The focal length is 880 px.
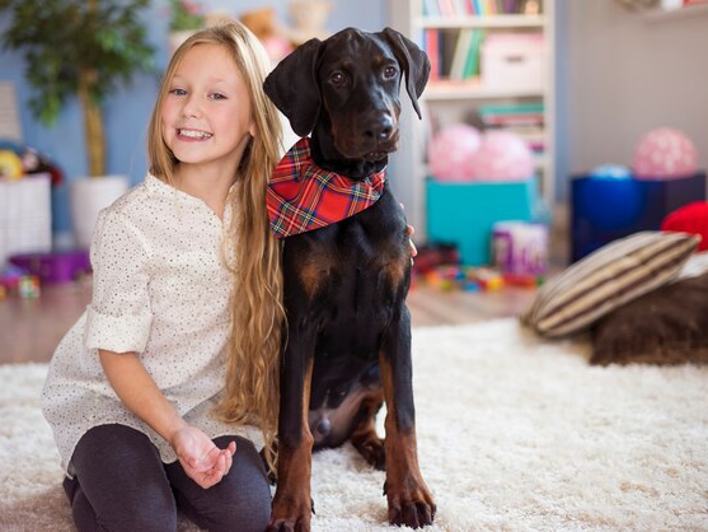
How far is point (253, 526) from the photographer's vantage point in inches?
58.3

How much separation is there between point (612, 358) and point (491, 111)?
112 inches

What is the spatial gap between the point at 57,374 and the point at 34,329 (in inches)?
72.9

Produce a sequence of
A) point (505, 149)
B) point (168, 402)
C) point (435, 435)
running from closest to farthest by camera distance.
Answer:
point (168, 402), point (435, 435), point (505, 149)

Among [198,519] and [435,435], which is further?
[435,435]

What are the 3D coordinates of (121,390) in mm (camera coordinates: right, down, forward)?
(-398, 212, 1498)

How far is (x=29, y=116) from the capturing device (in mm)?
5252

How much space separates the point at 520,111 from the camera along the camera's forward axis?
5107 millimetres

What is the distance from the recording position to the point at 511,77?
508 centimetres

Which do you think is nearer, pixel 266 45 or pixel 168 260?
pixel 168 260

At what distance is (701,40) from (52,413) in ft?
12.0

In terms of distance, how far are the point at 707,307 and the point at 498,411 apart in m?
0.73

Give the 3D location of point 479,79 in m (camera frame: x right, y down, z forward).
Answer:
(0.74, -1.09, 5.12)

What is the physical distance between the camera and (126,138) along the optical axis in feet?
17.7

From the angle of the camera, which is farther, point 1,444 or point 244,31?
point 1,444

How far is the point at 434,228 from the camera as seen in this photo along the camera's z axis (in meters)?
4.57

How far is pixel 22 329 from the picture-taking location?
3.39 metres

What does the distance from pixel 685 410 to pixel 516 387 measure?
1.47ft

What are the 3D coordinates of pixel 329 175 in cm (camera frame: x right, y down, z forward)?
(-4, -16, 152)

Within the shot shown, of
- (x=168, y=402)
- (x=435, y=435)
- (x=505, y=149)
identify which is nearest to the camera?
(x=168, y=402)

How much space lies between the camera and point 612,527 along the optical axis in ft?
4.89

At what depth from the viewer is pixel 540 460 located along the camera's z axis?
5.97 ft

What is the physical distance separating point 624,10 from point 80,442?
4185mm
